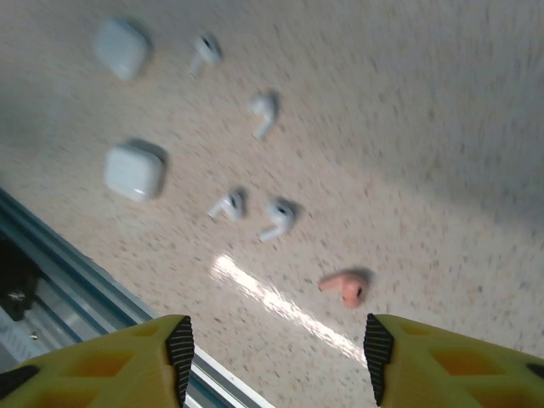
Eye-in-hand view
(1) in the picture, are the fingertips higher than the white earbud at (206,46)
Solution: no
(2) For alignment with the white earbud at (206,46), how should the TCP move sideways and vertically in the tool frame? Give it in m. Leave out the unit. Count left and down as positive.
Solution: (+0.054, -0.071)
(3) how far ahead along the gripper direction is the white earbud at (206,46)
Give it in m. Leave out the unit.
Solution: 0.218
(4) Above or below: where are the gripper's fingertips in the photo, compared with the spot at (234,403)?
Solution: above
